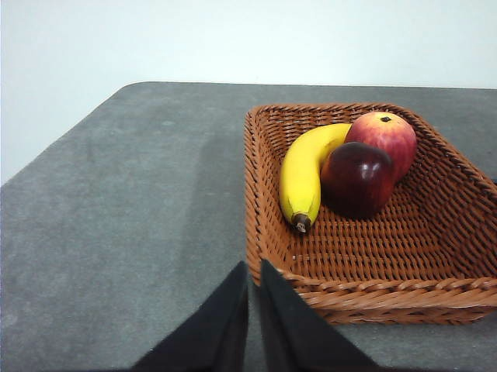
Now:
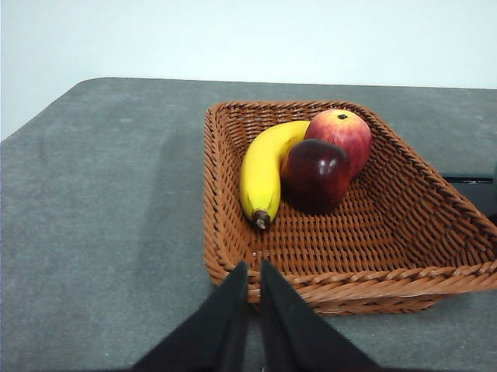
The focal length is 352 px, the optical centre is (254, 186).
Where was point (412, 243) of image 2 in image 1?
[460, 252]
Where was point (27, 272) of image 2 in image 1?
[77, 267]
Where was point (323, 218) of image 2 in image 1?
[364, 224]
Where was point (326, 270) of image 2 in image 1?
[369, 277]
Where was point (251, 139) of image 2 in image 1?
[289, 142]
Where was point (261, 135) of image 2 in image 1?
[301, 137]
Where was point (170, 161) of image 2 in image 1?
[210, 163]
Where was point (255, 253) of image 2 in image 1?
[294, 257]
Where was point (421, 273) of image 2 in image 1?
[473, 284]
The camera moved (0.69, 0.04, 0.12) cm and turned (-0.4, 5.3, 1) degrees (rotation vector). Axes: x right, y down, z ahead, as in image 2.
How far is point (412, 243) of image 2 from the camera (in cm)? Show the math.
Match in image 1: (460, 252)
Lens distortion: small
Corrected for the turn = (460, 252) rotated by (0.4, -5.3, -1) degrees = (419, 243)
Parallax in x = 419 - 412 = 7 px, too small to triangulate
Depth by eye ~ 29.2 cm
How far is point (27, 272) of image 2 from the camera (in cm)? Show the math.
Match in image 1: (77, 267)
Lens distortion: small
Corrected for the turn = (77, 267) rotated by (0.4, -5.3, -1) degrees = (36, 272)
Parallax in x = 36 - 27 = 9 px, too small to triangulate
Depth by eye ~ 27.5 cm
